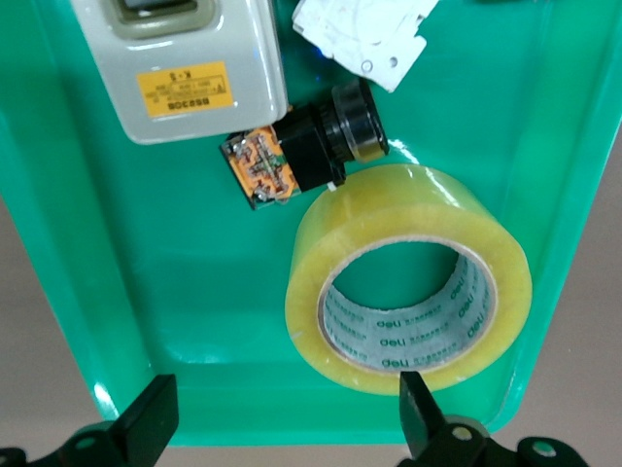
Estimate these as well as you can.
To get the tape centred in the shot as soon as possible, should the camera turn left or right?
right
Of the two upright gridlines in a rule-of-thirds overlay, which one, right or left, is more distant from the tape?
left
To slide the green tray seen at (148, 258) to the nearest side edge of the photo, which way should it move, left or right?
left
